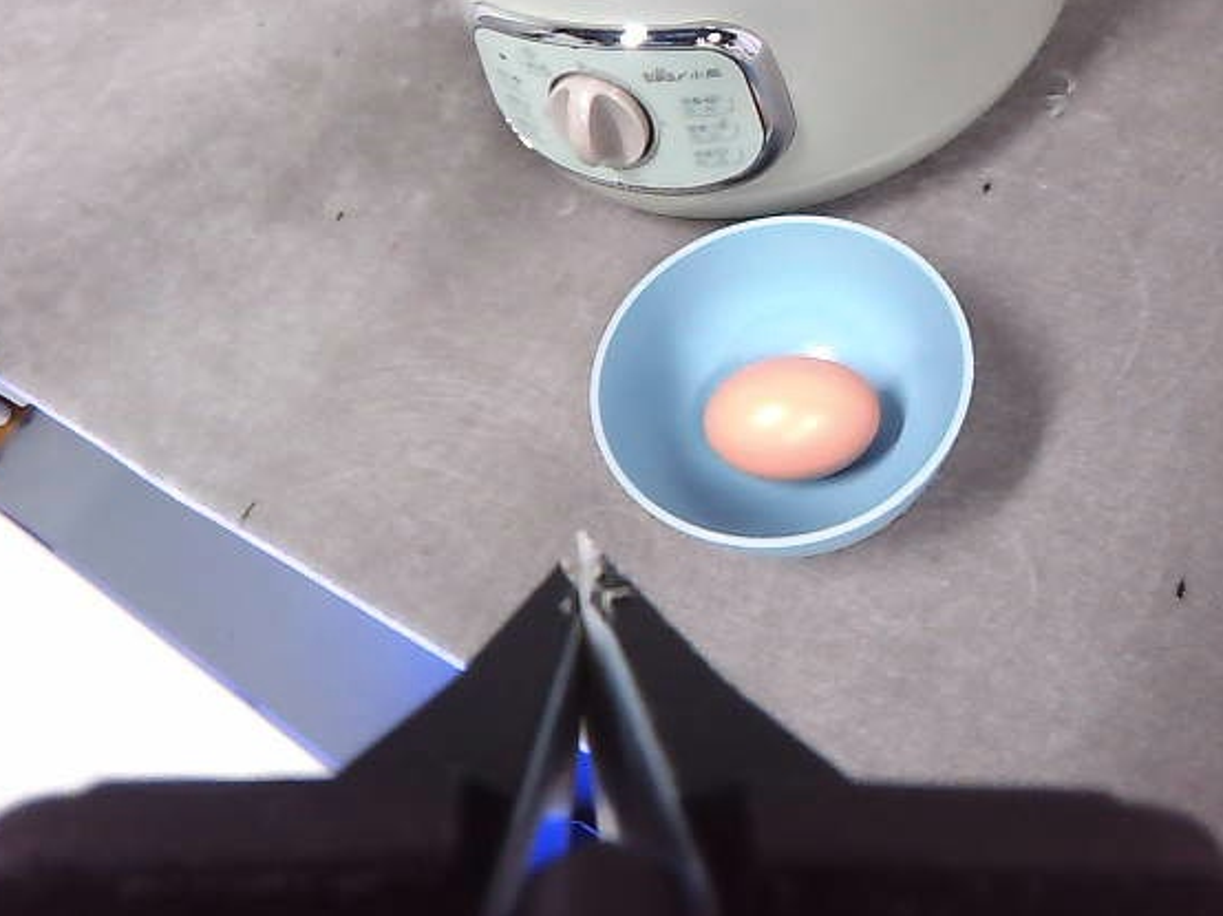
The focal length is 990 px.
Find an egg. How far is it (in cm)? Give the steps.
Position in the image: (793, 416)
Endpoints: (703, 418), (881, 418)
Span in the image = 881 - 703 = 178 px
Physical span ≈ 5.9 cm
Distance from the camera = focal length × physical span / span in the image = 990 × 5.9 / 178 = 32.8 cm
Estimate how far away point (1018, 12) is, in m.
0.347
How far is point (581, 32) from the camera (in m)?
0.327
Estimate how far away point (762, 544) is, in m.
0.294
